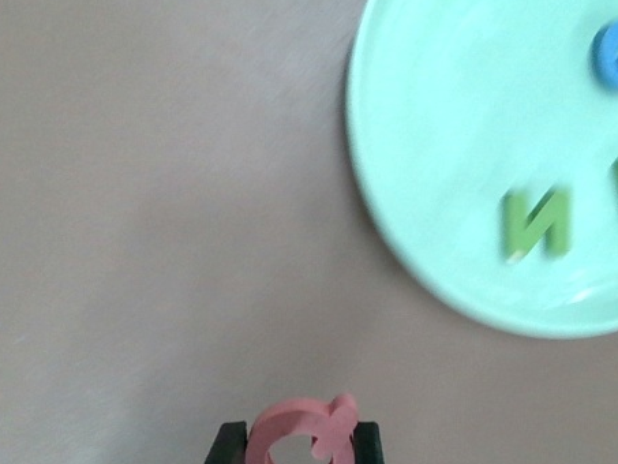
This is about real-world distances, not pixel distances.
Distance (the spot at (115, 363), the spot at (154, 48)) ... 5.6in
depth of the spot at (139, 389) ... 9.8in
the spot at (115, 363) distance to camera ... 9.7in
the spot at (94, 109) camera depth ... 9.2in
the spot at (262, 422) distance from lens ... 5.8in
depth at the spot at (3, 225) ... 9.4in
